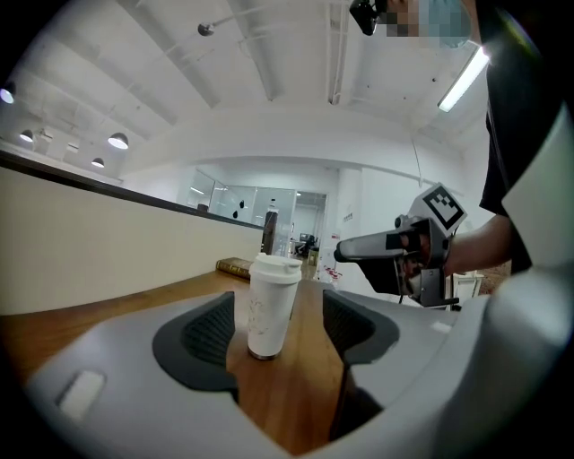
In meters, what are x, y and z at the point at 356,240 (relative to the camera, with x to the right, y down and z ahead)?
(0.083, 0.016, 0.145)

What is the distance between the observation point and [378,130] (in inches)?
68.28

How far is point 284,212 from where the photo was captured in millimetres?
3957

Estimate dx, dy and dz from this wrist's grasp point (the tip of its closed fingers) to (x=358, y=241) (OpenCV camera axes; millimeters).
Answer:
(77, -37, 34)

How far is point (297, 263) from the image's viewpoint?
218 millimetres

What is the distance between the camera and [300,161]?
2041 millimetres

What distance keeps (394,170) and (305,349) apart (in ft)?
7.98

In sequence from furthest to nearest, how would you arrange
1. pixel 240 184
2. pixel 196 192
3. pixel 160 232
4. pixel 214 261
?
pixel 240 184 → pixel 196 192 → pixel 214 261 → pixel 160 232

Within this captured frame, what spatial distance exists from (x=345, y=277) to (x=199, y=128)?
13.787ft

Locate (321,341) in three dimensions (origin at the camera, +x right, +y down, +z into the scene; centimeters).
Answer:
(8.8, 26.9, 25.7)

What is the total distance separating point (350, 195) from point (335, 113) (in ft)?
5.06

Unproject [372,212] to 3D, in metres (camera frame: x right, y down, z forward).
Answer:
(1.246, -0.199, 1.707)

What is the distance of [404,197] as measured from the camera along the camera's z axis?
5.321 feet

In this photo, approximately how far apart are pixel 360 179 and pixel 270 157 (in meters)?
1.45

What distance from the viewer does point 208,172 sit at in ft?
11.61

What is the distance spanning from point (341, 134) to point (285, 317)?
2486mm

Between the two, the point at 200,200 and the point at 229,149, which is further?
the point at 200,200

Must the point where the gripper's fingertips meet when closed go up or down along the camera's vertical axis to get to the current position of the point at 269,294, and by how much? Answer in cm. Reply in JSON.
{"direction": "down", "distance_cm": 4.9}

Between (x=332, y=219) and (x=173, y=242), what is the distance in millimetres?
3579

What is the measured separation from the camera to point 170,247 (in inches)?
15.02

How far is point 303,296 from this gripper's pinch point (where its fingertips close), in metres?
0.47

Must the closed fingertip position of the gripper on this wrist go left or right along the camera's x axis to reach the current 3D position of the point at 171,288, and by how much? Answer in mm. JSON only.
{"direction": "left", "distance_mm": 381}

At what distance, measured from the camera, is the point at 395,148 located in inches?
65.23

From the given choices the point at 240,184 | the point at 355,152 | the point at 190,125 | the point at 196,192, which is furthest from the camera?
the point at 240,184

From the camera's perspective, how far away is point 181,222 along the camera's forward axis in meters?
0.42

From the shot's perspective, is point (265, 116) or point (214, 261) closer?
point (214, 261)

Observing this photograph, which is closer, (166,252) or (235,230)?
(166,252)
